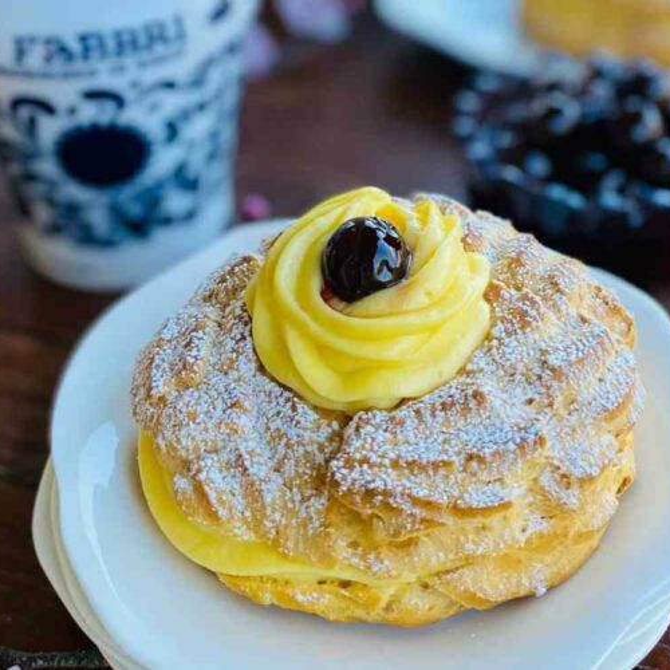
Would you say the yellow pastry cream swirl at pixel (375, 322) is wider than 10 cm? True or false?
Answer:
False
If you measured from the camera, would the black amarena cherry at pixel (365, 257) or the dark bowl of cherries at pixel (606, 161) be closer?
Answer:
Closer: the black amarena cherry
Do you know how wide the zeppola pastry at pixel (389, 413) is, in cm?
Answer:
My estimate is 10.1 cm.
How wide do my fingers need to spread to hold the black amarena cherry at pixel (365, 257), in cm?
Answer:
I'd say 1.8 cm.
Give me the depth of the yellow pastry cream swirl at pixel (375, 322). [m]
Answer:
0.343 m or so.
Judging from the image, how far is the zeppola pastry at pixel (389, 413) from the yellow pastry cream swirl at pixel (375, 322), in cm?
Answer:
Around 1.8 cm.
